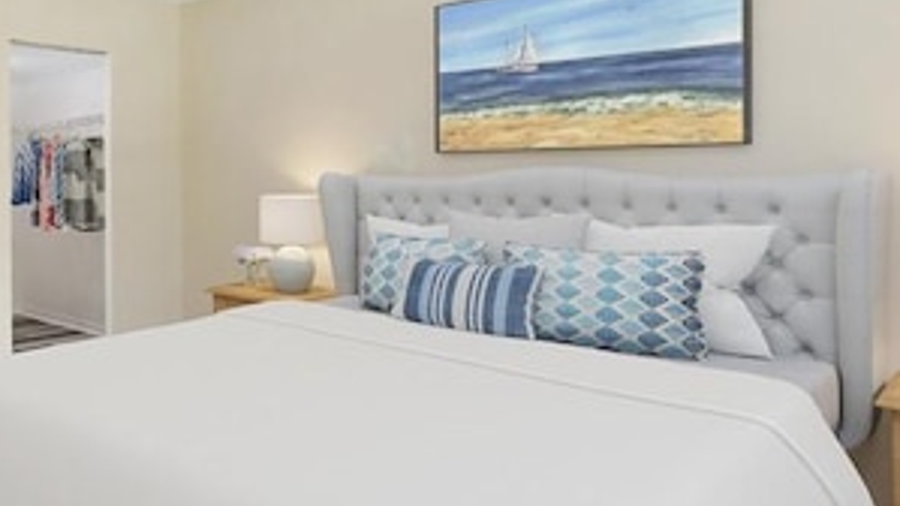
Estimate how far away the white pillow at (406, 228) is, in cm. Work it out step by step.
Opposite edges: (364, 231), (448, 226)
Physical size ≈ 38.2 cm
Size in the image = √((448 - 364)² + (231 - 226)²) = 84 px
Focal length ≈ 790 px
Distance from the camera = focal length × physical size / size in the image = 790 × 38.2 / 84 = 359.3 cm
